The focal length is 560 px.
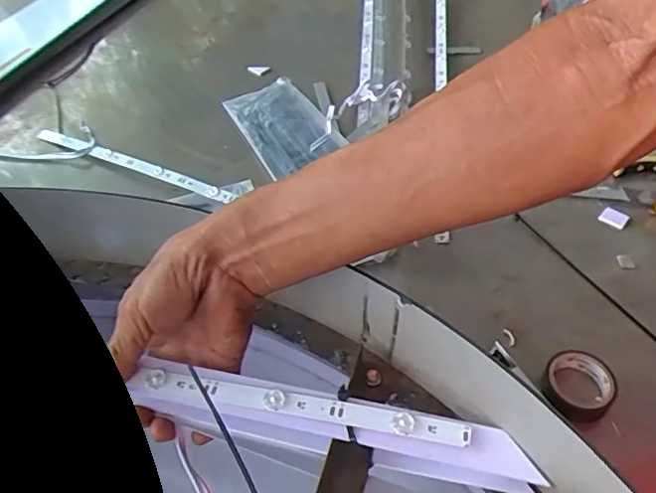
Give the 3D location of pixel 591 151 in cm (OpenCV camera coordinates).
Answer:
(12.9, -4.6, 27.5)

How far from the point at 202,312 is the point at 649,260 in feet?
1.445

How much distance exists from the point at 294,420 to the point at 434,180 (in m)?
0.161

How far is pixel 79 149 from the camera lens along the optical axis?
66.0 centimetres

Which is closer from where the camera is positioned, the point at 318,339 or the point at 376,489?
the point at 376,489

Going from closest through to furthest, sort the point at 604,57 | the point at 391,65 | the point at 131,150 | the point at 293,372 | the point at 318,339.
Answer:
the point at 604,57
the point at 318,339
the point at 293,372
the point at 131,150
the point at 391,65

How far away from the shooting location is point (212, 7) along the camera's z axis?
92.0 centimetres

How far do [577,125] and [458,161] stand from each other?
58 mm

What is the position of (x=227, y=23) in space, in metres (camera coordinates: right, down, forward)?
(-0.154, -0.340, 0.858)

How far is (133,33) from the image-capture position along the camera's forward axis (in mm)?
877

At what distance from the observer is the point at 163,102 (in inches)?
28.41

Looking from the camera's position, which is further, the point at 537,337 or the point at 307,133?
the point at 307,133

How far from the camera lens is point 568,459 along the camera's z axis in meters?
0.286

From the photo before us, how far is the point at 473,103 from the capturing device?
0.290 metres

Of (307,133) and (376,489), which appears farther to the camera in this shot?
(307,133)

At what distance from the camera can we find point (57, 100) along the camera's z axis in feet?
2.450

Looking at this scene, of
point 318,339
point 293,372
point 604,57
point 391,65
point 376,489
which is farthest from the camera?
point 391,65

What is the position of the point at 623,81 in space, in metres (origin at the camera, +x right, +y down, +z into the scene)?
(0.138, -0.077, 0.262)

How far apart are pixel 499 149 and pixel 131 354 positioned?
242 mm

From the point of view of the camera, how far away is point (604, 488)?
0.269 metres

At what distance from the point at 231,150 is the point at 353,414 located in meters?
0.416

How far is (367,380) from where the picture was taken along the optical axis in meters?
0.374

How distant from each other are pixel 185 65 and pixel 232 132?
17.1 cm
